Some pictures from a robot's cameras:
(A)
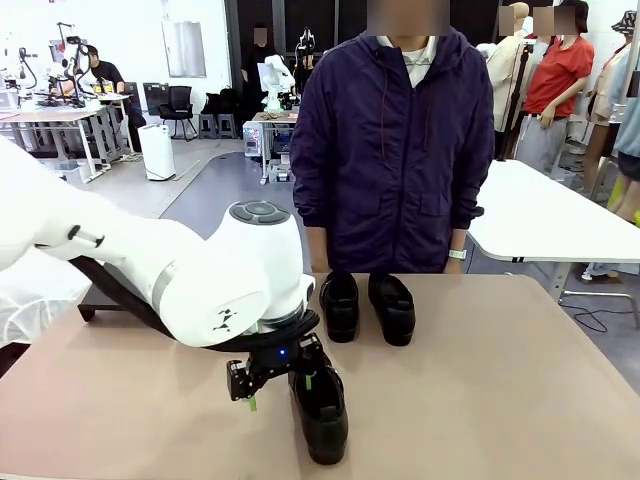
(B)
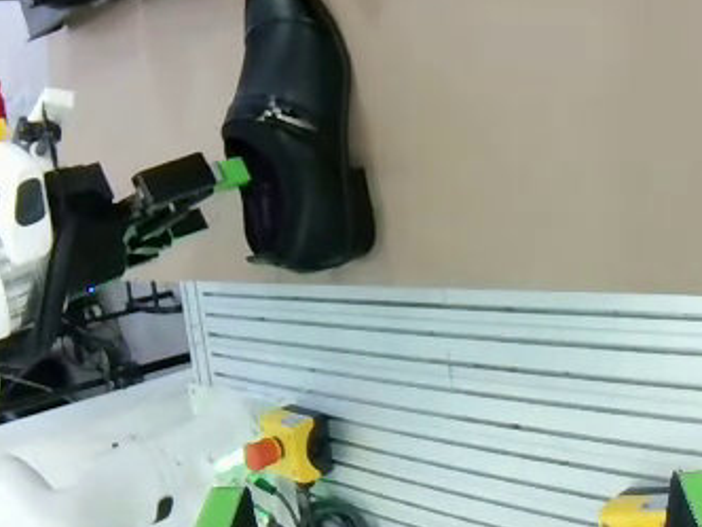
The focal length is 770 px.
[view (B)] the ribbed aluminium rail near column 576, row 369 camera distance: 67 cm
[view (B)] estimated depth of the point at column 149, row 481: 95 cm
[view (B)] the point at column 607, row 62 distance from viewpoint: 46 cm
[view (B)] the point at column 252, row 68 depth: 62 cm
